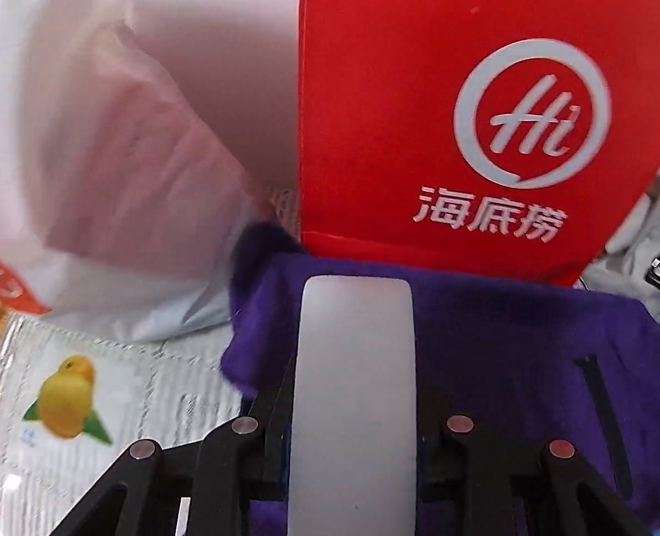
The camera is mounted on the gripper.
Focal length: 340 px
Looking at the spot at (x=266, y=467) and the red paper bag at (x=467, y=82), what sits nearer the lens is the spot at (x=266, y=467).
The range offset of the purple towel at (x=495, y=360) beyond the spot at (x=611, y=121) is 99 millimetres.
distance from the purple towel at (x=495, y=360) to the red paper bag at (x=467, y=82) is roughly 183 millimetres
